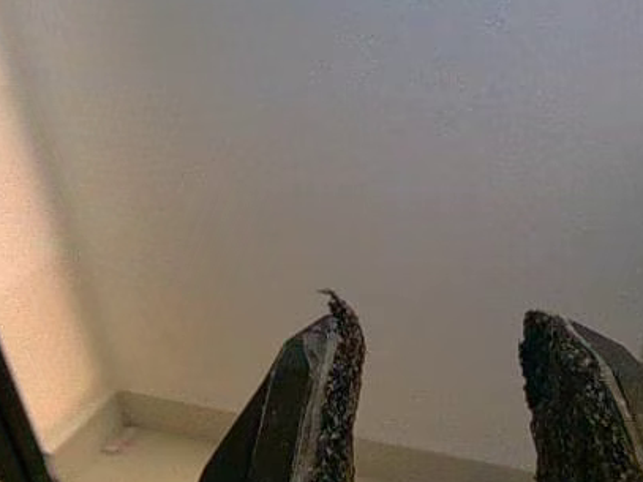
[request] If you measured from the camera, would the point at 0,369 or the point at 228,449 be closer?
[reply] The point at 228,449.
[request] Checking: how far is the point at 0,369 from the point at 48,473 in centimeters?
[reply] 22.4 cm.
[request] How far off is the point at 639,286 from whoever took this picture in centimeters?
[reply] 86.5 cm.
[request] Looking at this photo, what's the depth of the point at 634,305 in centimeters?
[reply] 87.9 cm.
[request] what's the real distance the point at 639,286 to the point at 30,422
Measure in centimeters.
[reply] 96.2 cm.
